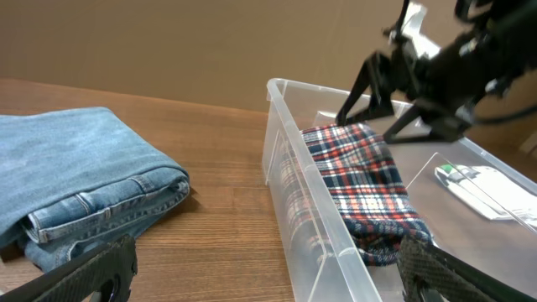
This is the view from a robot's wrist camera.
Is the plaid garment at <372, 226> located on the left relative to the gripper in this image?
no

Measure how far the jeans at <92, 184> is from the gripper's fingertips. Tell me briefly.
My estimate: 24.2 centimetres.

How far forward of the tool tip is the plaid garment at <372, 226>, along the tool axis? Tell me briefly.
14.6 centimetres ahead.

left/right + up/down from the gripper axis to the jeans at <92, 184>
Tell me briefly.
Move 17.3 centimetres to the left and 7.4 centimetres down.

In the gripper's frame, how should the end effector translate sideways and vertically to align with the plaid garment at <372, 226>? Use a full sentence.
It's 10.6 centimetres to the right and 12.0 centimetres down in the gripper's frame.

